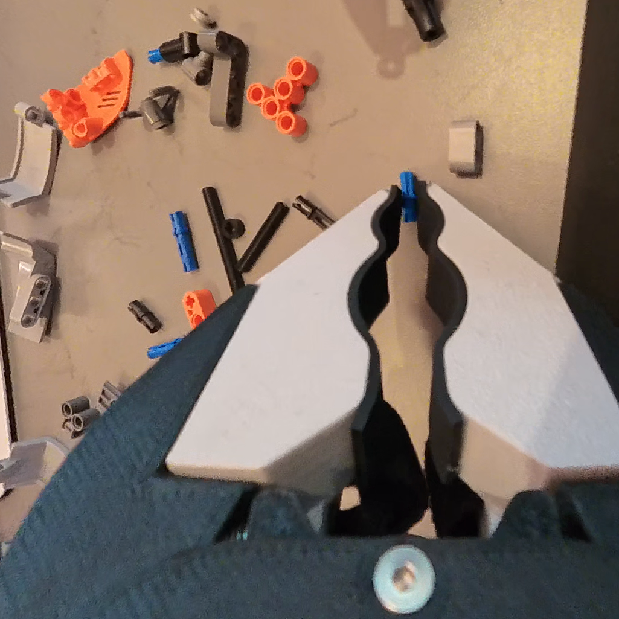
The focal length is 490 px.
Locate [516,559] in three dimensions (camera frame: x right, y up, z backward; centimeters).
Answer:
(2.2, -2.6, -5.1)

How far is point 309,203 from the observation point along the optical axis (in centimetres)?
16.6

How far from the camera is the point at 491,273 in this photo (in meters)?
0.092

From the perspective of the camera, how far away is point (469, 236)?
0.102 m

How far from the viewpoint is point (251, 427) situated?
0.074 metres

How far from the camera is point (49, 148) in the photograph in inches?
9.31

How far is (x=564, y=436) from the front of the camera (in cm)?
6.4

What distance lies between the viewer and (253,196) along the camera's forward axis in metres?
0.183

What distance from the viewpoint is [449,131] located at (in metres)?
0.132

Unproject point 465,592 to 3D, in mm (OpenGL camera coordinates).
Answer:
(16, -28, -50)

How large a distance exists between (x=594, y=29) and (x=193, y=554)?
0.129m

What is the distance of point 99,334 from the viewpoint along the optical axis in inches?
9.52

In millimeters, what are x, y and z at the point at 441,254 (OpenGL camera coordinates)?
(28, 12, -98)
